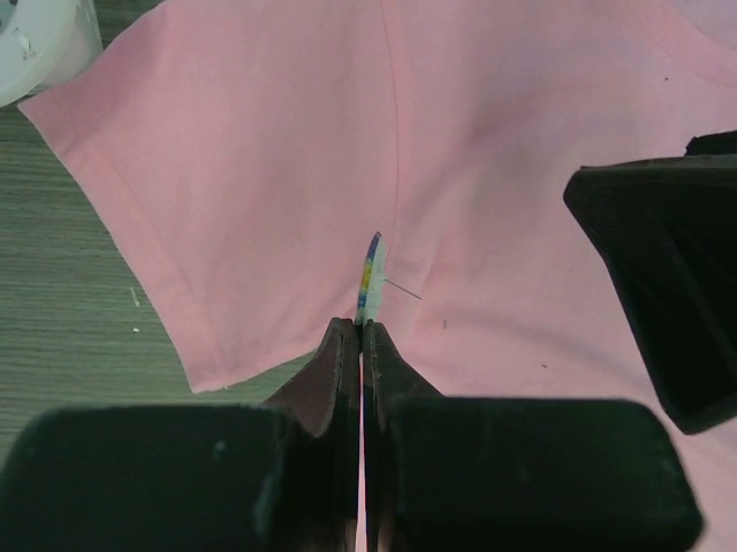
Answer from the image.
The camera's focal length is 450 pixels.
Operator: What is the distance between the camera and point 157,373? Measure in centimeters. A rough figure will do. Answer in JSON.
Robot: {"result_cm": 24}
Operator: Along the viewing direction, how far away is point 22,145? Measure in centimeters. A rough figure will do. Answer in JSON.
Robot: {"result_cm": 22}
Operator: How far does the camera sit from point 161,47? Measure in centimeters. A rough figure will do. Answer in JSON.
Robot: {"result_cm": 22}
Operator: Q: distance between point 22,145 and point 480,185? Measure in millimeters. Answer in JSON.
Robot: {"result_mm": 233}
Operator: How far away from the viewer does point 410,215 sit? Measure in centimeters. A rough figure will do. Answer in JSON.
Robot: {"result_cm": 23}
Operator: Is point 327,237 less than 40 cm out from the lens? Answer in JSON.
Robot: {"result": true}
